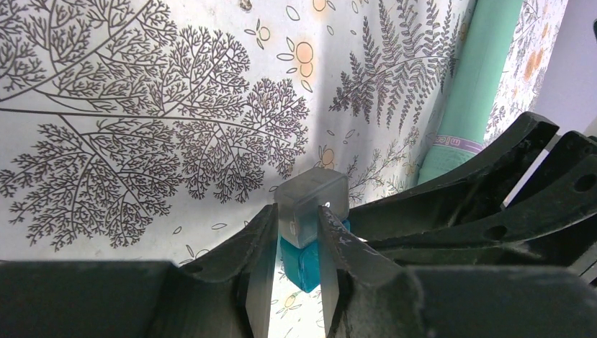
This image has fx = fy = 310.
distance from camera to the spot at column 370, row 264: 78 millimeters
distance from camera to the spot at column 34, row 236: 94 millimeters
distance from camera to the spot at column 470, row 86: 243 millimeters
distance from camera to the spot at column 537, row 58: 441 millimeters
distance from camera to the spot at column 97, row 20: 91 millimeters
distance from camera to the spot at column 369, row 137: 204 millimeters
